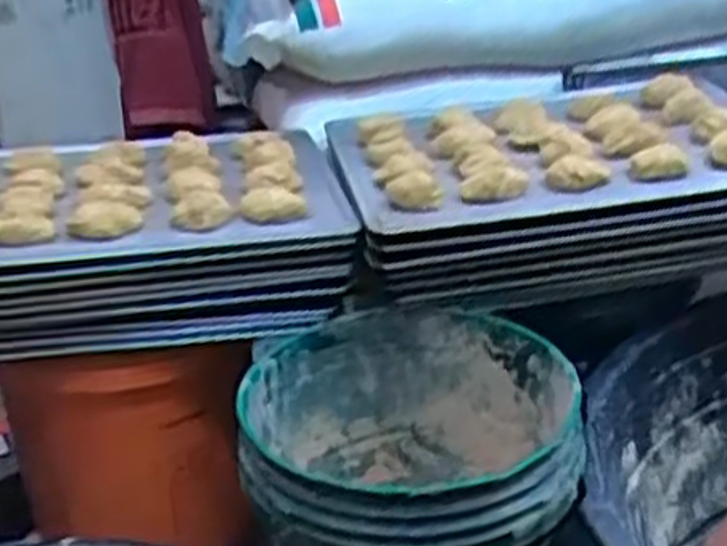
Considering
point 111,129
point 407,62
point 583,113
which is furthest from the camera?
point 111,129

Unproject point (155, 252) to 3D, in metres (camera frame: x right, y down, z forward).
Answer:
(-0.185, -0.019, 0.973)

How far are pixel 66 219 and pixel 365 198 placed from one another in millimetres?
278

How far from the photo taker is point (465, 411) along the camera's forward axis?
108.0 centimetres

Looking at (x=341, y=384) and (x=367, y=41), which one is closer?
(x=341, y=384)

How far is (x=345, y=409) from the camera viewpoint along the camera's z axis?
106.4cm

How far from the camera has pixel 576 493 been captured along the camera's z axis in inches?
34.60

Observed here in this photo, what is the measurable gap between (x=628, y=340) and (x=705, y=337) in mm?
102

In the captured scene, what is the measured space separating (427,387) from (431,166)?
0.708 feet

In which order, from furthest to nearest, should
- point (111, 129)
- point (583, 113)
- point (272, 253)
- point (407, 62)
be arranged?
point (111, 129) → point (407, 62) → point (583, 113) → point (272, 253)

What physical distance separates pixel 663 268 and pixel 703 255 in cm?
4.4

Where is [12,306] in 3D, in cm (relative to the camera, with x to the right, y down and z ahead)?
(-31.7, 3.0, 98.3)

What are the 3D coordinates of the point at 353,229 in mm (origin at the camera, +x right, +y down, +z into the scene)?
(-10, -39, 1002)

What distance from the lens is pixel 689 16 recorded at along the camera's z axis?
1.34m

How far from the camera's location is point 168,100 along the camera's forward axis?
138.0 centimetres

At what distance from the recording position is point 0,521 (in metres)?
1.30

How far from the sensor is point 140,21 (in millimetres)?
1254

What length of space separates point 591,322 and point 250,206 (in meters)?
0.36

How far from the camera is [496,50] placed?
126.4 centimetres

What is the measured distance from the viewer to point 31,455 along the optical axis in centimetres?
132.2

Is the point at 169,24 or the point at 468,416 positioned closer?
the point at 468,416

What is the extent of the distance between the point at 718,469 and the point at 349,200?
49.9 cm
